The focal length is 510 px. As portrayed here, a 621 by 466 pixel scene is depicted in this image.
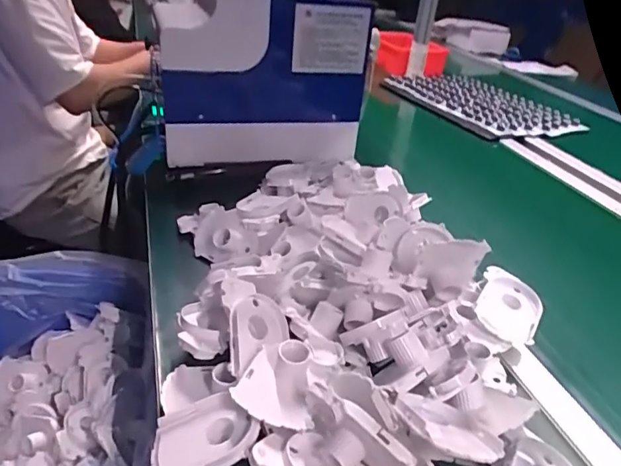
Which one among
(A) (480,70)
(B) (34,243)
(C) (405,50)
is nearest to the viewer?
(B) (34,243)

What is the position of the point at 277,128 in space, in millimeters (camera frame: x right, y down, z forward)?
(-52, -163, 798)

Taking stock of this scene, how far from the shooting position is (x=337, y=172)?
27.82 inches

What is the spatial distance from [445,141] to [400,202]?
0.928m

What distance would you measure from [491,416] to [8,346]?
751mm

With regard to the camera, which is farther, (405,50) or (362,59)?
(405,50)

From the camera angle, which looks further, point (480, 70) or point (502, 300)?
point (480, 70)

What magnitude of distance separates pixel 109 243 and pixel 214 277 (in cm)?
65.7

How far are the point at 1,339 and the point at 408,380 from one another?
0.700 m

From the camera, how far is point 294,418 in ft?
1.294

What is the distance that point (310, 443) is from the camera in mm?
402

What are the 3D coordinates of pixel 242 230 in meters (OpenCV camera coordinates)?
(-0.081, -0.003, 0.609)

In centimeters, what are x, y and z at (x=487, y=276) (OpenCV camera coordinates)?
(19.7, 4.8, 56.7)

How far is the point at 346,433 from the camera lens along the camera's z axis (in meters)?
0.385

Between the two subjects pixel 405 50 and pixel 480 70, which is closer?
pixel 405 50

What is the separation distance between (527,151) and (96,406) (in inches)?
37.52

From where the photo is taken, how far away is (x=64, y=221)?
106.0 cm

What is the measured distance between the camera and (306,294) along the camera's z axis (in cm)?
51.7

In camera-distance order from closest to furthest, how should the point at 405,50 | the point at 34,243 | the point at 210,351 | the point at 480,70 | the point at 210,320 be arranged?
1. the point at 210,351
2. the point at 210,320
3. the point at 34,243
4. the point at 405,50
5. the point at 480,70

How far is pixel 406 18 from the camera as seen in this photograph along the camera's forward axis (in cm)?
242.4

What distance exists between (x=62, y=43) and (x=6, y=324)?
0.453 metres

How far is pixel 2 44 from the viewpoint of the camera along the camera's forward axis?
0.843 meters

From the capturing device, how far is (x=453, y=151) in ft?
5.025
